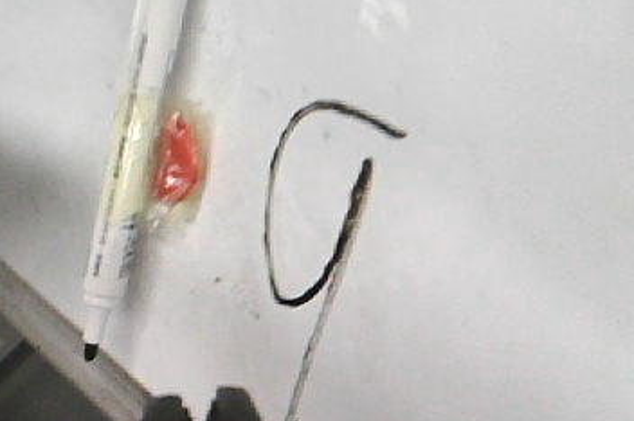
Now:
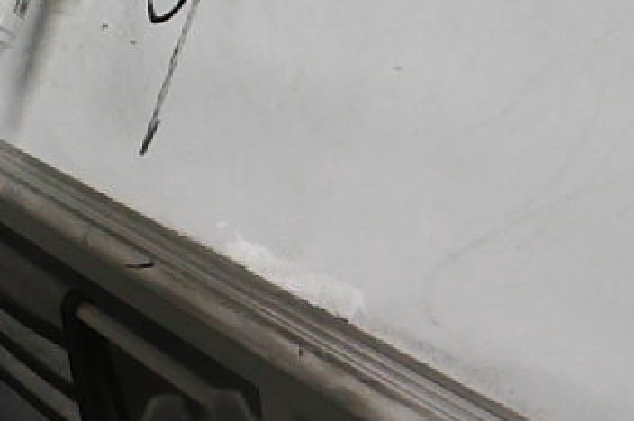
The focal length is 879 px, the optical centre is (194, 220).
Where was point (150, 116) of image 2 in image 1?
[285, 410]
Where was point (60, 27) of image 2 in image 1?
[164, 259]
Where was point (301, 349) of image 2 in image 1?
out of view
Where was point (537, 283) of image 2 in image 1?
out of view
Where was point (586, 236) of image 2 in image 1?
out of view
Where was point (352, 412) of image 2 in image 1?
out of view
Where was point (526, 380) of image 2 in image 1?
out of view
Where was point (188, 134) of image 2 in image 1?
out of view
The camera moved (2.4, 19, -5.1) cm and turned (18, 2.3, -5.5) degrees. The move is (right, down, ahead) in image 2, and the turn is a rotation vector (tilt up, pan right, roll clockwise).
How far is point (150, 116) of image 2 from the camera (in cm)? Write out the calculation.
Same point in image 1: (285, 410)
Lens distortion: small
Without the rotation = (285, 410) rotated by (-18, -2.3, 5.5) degrees = (223, 738)
Disparity in y = 738 − 116 = 622 px
Pixels from centre = 738 − 220 = 518 px
Depth = (focal length × move down − pixels from centre × move ahead) / disparity = (879 × 19 − 518 × (-5.1)) / 622 = (16701 − (-2641.8)) / 622 = 19342.8 / 622 = 31.1 cm
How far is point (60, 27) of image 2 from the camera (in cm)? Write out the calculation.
Same point in image 1: (164, 259)
Lens distortion: small
Without the rotation = (164, 259) rotated by (-18, -2.3, 5.5) degrees = (107, 544)
Disparity in y = 544 − 27 = 517 px
Pixels from centre = 544 − 220 = 324 px
Depth = (focal length × move down − pixels from centre × move ahead) / disparity = (879 × 19 − 324 × (-5.1)) / 517 = (16701 − (-1652.4)) / 517 = 18353.4 / 517 = 35.5 cm
